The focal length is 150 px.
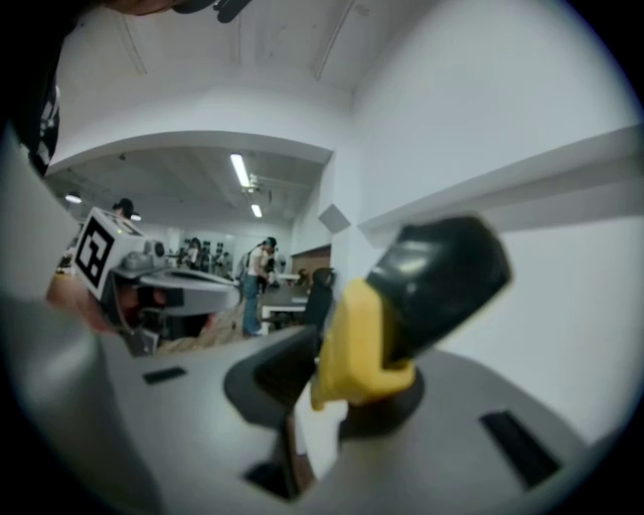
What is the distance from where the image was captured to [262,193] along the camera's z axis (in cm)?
369.1

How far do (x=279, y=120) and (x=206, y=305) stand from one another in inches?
55.54

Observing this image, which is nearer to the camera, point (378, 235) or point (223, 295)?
point (223, 295)

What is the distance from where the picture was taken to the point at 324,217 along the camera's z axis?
48.82 inches

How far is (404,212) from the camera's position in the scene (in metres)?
0.692

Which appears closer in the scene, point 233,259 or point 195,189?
point 195,189

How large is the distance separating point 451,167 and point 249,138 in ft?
4.301

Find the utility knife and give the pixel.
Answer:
(403, 313)

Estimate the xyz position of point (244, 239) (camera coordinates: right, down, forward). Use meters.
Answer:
(-3.332, -0.534, 5.686)

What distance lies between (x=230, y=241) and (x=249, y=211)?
1.452 metres

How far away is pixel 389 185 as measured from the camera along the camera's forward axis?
69.3 cm

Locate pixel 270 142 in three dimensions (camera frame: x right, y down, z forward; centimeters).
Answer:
(-44.1, -88.1, 99.8)

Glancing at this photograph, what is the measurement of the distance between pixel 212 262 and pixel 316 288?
5.823 meters

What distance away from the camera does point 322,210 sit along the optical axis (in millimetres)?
1200

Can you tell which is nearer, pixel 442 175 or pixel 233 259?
pixel 442 175

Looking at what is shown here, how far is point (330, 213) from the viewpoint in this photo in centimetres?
112.4

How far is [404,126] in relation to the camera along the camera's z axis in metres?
0.565

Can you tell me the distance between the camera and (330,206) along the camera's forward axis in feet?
3.414
